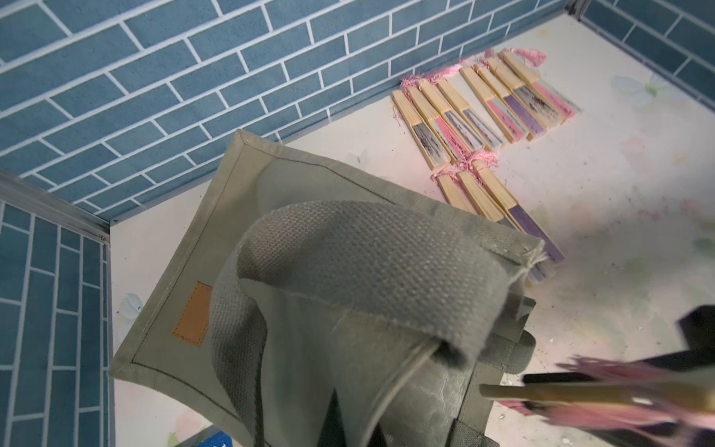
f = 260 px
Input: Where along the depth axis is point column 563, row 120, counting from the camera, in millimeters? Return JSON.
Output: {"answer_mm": 518}
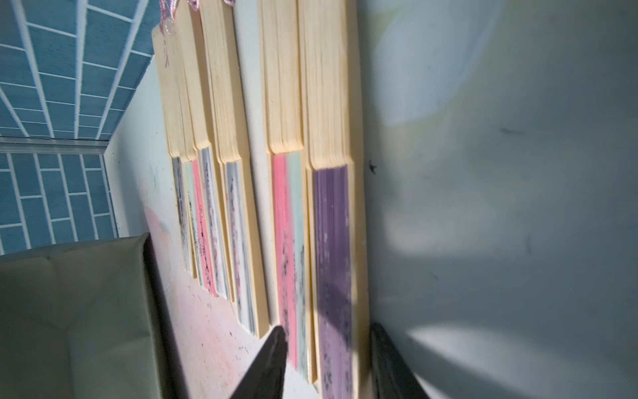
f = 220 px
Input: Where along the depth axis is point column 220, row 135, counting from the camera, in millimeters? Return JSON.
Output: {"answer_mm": 143}
